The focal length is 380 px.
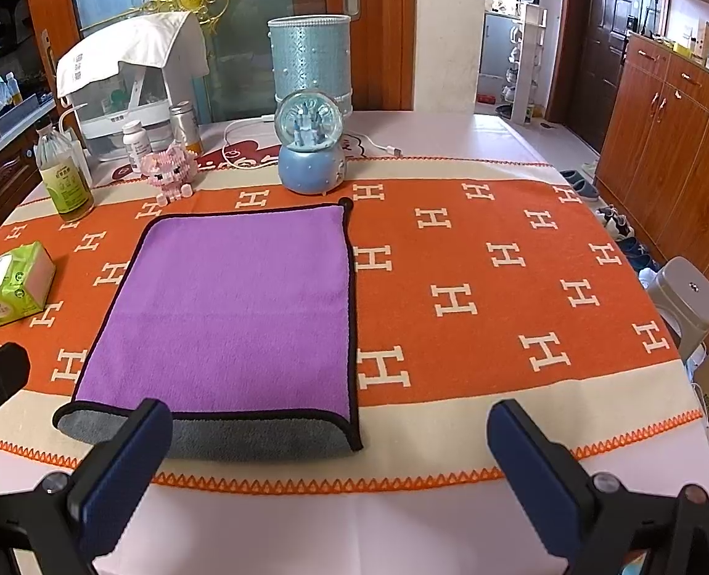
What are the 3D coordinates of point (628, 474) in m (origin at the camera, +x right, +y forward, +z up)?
(0.265, 0.255, -0.175)

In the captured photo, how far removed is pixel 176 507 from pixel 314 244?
13.09 inches

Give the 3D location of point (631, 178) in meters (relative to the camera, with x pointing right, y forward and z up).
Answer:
(1.570, 1.636, 0.609)

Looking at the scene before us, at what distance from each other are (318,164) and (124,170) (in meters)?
0.45

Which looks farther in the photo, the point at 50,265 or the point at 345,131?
the point at 345,131

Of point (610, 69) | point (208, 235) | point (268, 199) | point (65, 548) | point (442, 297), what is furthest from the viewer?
point (610, 69)

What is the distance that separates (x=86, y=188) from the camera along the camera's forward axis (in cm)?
52.3

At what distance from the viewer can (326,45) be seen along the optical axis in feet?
1.63

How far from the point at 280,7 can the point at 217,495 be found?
890 millimetres

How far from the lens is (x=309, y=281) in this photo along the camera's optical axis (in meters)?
0.42

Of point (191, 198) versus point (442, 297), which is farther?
point (191, 198)

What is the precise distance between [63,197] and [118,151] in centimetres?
27.0

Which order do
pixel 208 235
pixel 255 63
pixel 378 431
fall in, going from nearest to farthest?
1. pixel 378 431
2. pixel 208 235
3. pixel 255 63

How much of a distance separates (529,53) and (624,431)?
313.5cm

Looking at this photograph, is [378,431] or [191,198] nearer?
[378,431]

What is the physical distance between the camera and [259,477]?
27.2cm

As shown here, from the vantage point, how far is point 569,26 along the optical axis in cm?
217.7

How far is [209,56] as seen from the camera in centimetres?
71.0

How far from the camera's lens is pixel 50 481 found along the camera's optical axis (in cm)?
5.8

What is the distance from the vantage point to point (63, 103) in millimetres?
563

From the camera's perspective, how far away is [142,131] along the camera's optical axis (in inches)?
23.45

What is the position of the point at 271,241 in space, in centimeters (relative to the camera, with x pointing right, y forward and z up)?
(-10.4, 46.6, 5.9)

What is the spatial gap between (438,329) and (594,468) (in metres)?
0.21
